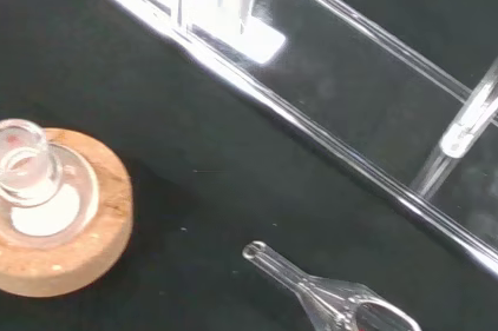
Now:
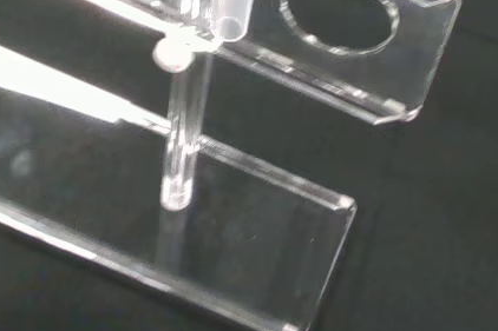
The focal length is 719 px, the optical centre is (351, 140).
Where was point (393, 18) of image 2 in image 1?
out of view
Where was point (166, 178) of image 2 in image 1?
[457, 127]
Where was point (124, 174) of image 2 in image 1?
[408, 115]
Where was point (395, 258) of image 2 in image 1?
out of view
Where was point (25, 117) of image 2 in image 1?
[331, 47]
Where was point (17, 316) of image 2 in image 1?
[318, 218]
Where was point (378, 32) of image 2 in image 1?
out of view
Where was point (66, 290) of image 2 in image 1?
[357, 206]
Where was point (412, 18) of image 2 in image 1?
out of view
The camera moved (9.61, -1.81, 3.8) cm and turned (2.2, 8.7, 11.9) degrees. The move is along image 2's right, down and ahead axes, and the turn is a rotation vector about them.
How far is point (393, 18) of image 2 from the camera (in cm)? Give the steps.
Match in image 1: out of view, so can't triangulate
Estimated depth ≈ 28.1 cm
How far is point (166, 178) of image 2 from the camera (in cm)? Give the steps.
Match in image 1: (457, 127)
Lens distortion: small
With the camera's turn undone = (457, 127) rotated by (-2.2, -8.7, -11.9) degrees = (346, 144)
Shift in x = 346 − 166 = 180 px
Pixels from centre = 346 − 351 = -5 px
Depth = (focal length × move right − pixels from centre × move ahead) ÷ shift = (719 × 9.61 − (-5) × 3.8) ÷ 180 = (6909.59 − (-19)) ÷ 180 = 6928.59 ÷ 180 = 38.5 cm
